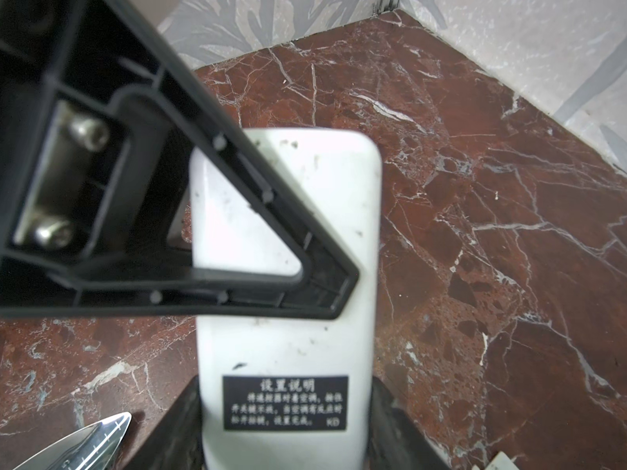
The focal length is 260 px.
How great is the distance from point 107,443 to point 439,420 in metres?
0.25

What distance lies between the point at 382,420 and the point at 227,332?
0.05m

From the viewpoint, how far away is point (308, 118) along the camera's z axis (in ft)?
1.24

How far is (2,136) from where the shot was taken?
42 millimetres

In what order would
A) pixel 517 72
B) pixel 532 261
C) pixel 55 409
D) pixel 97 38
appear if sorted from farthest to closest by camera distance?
1. pixel 517 72
2. pixel 532 261
3. pixel 55 409
4. pixel 97 38

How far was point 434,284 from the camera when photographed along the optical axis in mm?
274

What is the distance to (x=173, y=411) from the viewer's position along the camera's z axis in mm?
71

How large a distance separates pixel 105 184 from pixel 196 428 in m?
0.07

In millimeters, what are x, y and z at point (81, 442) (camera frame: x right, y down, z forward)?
(-170, 143, 173)

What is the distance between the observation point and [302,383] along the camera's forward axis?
3.03 inches

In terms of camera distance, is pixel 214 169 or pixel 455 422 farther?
pixel 455 422

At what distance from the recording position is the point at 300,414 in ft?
0.26

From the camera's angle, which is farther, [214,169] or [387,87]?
[387,87]

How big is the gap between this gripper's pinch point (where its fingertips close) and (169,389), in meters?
0.17

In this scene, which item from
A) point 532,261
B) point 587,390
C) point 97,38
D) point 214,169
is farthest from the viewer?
point 532,261

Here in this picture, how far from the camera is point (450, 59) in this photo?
46.2 cm

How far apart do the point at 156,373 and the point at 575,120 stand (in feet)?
1.95

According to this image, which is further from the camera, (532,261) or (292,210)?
(532,261)

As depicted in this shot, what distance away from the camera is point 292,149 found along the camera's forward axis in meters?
0.07

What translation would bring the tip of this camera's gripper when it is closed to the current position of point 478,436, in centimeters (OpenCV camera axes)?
(13.7, 9.3, 12.5)

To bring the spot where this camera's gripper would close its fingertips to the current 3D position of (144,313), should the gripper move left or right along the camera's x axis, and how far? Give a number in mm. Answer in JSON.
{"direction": "left", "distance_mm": 27}

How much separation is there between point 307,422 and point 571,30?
21.44 inches

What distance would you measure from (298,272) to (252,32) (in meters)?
0.58

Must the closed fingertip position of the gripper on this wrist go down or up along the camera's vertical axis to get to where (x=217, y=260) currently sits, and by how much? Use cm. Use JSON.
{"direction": "up", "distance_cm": 4.5}

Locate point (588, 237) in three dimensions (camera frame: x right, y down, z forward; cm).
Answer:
(28.2, 0.3, 31.3)

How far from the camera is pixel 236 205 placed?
2.72 inches

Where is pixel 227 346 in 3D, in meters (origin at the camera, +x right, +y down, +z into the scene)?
(-0.025, 0.030, 0.073)
